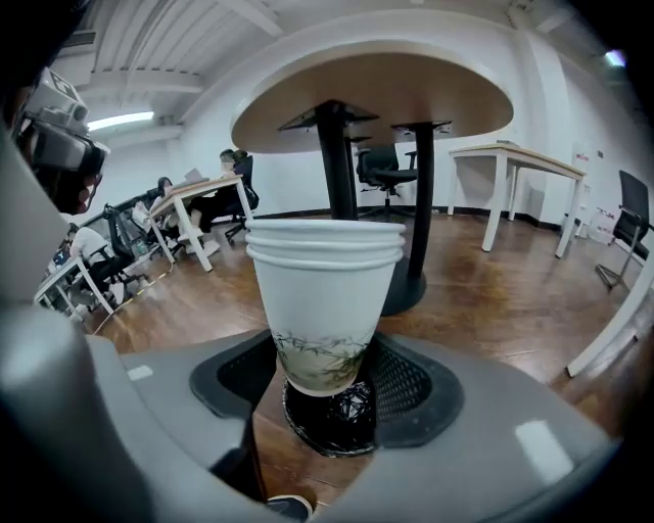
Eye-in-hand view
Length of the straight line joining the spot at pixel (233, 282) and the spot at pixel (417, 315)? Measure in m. about 1.053 metres
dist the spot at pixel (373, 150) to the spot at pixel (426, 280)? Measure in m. about 1.235 metres
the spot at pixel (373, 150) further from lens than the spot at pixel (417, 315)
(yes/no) yes
